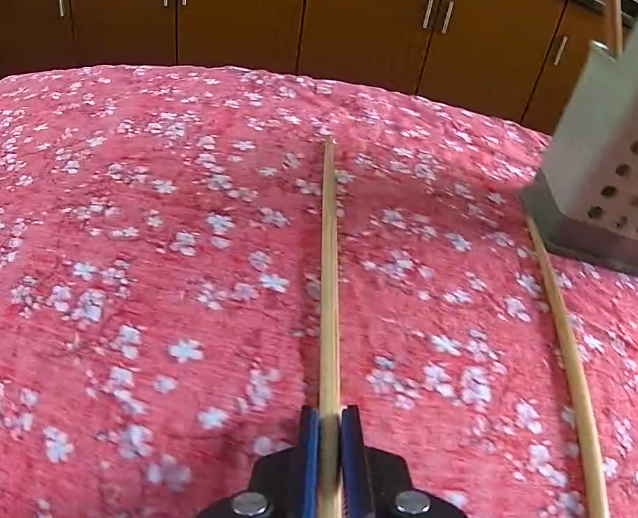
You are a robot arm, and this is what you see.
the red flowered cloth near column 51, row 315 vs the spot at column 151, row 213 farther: The spot at column 151, row 213.
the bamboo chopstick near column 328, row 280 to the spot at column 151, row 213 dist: 89 mm.
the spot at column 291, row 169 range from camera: 222 mm.
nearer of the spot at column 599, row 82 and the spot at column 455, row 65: The spot at column 599, row 82.
